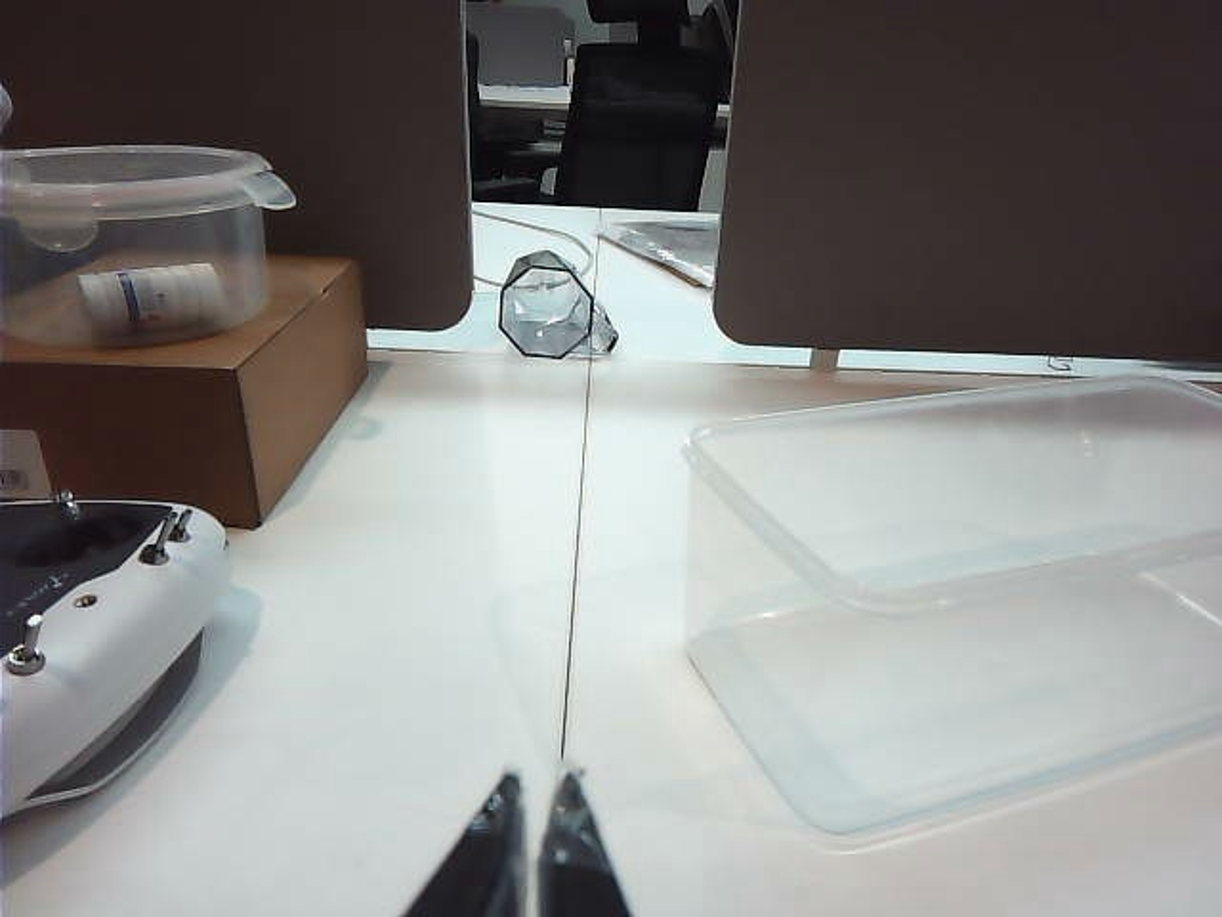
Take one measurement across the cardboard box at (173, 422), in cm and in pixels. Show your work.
Real size ~ 23.4 cm
Edge pixels: (46, 466), (366, 357)
Apparent size = sqrt((366 - 46)**2 + (466 - 357)**2) = 338 px
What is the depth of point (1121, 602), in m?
0.394
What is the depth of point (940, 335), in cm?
71.9
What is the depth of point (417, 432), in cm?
59.4
